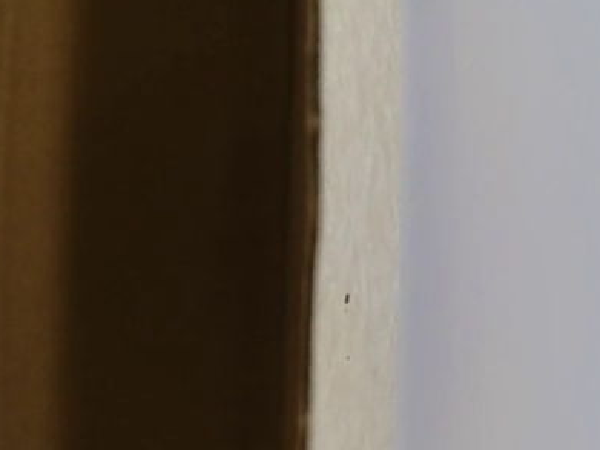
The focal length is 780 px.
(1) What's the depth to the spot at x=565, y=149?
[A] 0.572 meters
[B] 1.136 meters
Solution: A
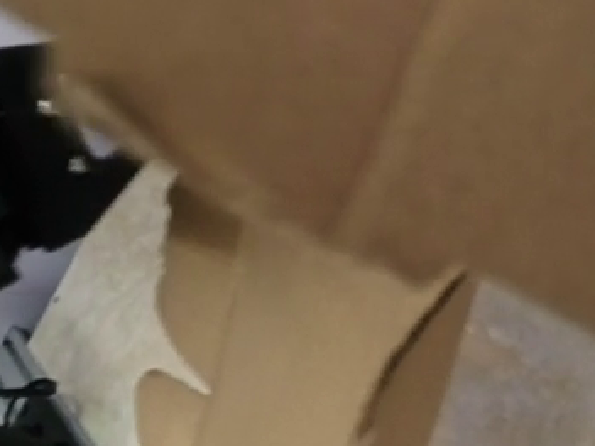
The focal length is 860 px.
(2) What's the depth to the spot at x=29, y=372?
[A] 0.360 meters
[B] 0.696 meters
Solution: B
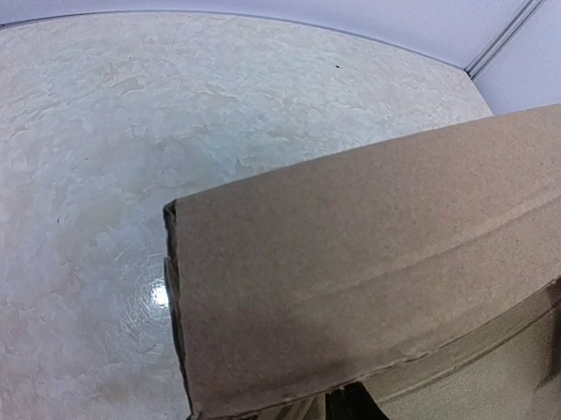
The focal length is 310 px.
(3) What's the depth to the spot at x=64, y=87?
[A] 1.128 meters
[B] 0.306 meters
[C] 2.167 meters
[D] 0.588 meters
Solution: B
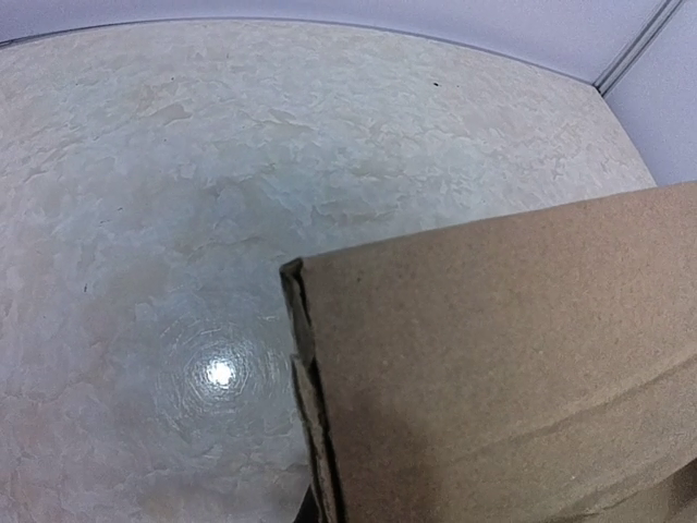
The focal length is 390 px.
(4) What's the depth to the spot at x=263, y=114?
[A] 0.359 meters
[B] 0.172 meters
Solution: A
